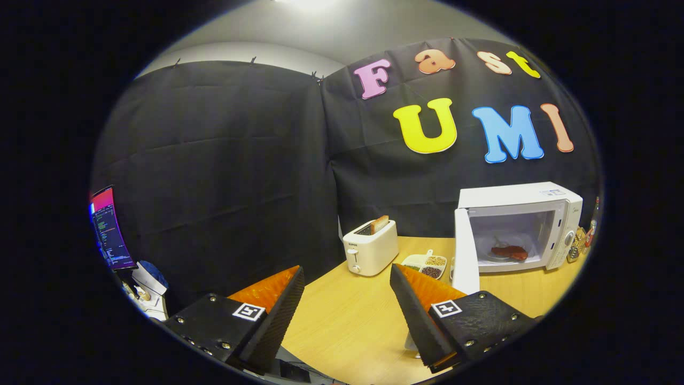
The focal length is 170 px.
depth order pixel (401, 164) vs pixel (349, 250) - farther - Pixel (401, 164)
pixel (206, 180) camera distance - 548 millimetres
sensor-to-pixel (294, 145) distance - 851 millimetres
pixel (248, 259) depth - 668 millimetres
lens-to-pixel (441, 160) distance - 704 millimetres
